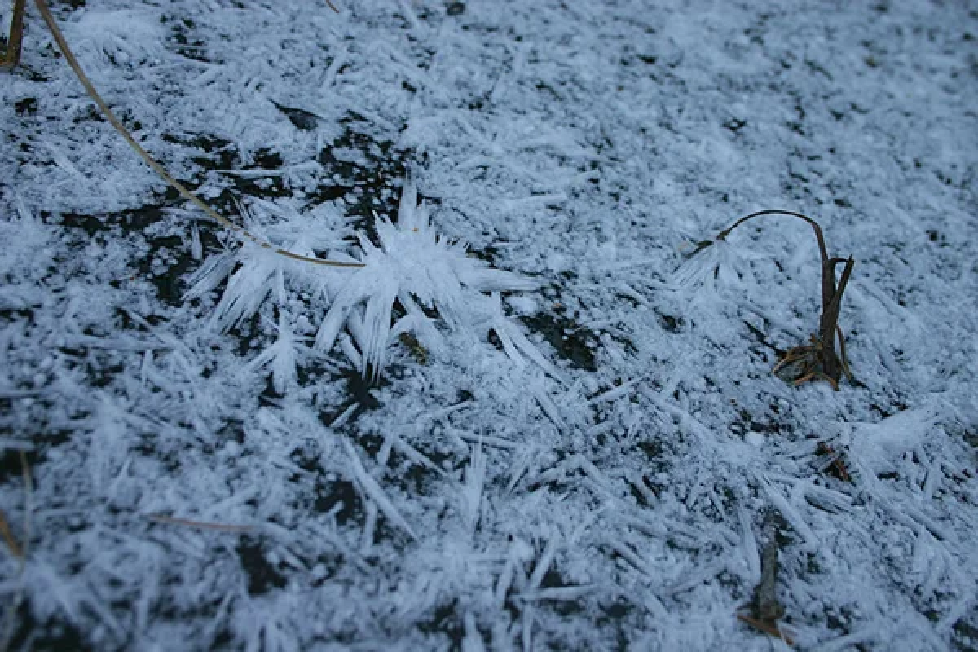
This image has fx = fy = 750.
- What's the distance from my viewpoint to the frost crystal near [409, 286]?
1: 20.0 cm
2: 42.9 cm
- 1
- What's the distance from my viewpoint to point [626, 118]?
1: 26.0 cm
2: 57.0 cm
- 1
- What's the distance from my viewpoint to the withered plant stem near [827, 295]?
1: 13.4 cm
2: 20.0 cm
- 2
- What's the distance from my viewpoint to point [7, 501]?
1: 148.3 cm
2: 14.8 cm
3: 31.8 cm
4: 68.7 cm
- 2
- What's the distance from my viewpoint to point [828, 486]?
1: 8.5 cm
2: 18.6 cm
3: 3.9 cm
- 2
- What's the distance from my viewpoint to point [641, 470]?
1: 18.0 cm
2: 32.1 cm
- 1
